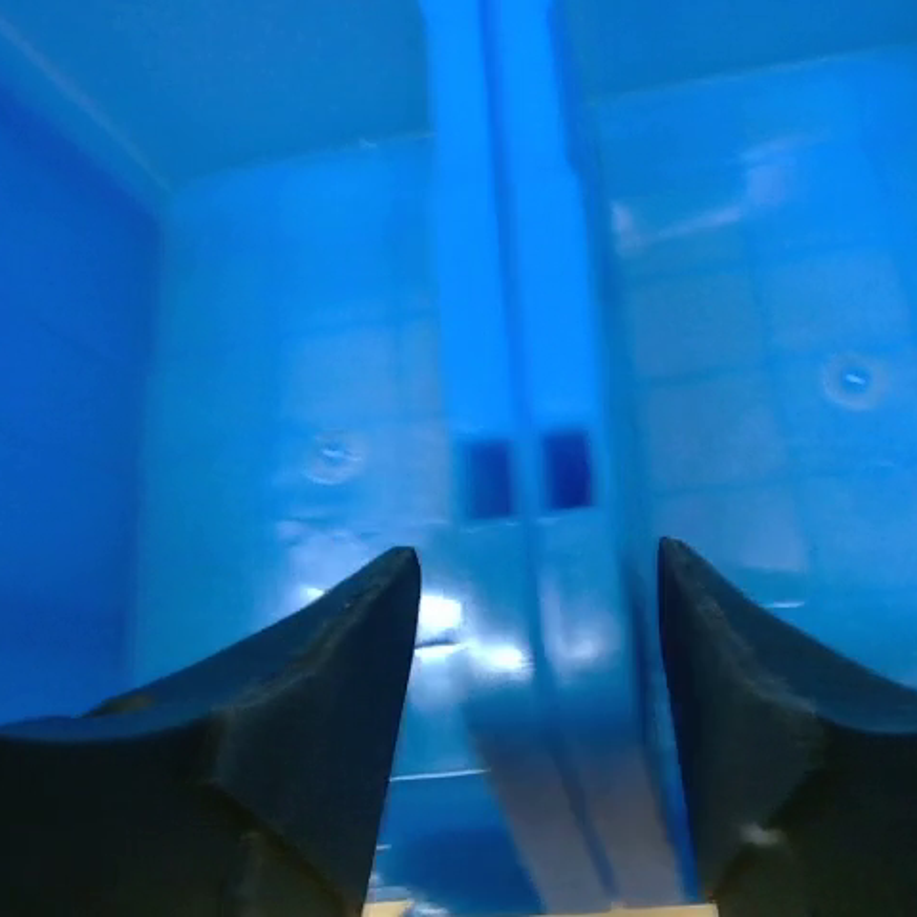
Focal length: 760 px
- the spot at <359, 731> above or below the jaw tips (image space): below
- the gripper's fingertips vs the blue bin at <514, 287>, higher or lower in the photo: lower
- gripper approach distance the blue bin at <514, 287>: 1.0 centimetres
